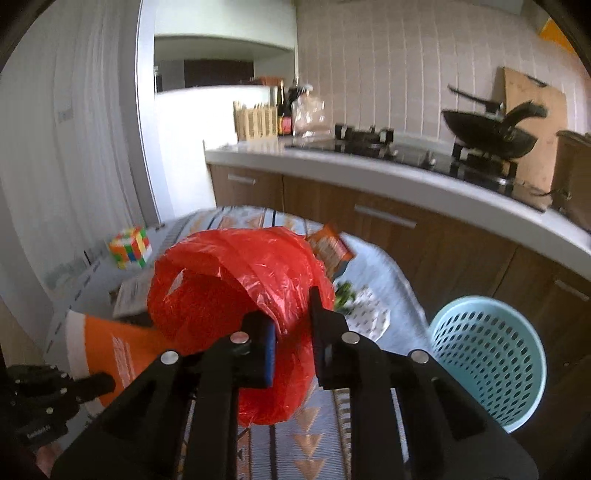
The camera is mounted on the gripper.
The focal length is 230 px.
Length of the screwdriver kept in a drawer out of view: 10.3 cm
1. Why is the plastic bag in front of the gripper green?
The plastic bag is actually red, not green.
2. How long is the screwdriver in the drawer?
10.3 cm
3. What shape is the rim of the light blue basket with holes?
Its rim is round.
4. I need to know if the orange snack packet near (329,247) is closer than 60 centimeters to the camera. Write 1 for yes and 0 for no.
1
5. Camera distance of the multicoloured puzzle cube near (131,246) in cm?
The camera is 30 centimeters from the multicoloured puzzle cube near (131,246).
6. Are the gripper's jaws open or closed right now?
Open, around the bag
